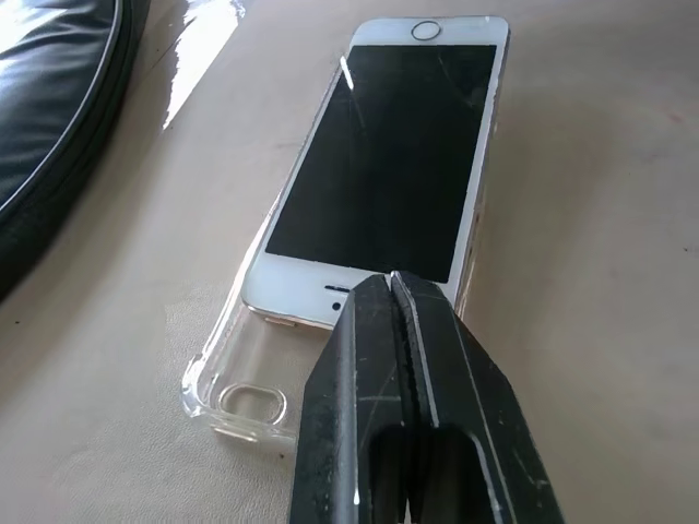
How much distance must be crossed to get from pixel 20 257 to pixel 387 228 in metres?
0.12

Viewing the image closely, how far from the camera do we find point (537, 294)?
107 millimetres

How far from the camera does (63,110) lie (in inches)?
6.55

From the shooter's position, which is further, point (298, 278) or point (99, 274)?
point (99, 274)

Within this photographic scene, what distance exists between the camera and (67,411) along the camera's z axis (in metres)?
0.11

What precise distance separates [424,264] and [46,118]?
15.5cm

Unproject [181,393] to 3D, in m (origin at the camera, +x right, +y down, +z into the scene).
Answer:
(-0.044, 0.034, 0.111)

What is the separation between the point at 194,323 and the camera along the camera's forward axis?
123 millimetres

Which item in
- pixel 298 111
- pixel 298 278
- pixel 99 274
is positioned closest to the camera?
pixel 298 278

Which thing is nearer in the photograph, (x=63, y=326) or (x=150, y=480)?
(x=150, y=480)

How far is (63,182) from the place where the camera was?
0.500ft

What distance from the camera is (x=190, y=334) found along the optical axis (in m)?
0.12

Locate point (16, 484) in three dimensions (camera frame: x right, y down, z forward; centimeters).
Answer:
(-8.2, 5.5, 10.5)

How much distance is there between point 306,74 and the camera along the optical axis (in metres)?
0.19

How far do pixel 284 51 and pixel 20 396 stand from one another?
0.18 m

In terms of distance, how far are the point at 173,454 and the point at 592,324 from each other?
0.10 m

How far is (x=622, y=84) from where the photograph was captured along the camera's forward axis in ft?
0.48
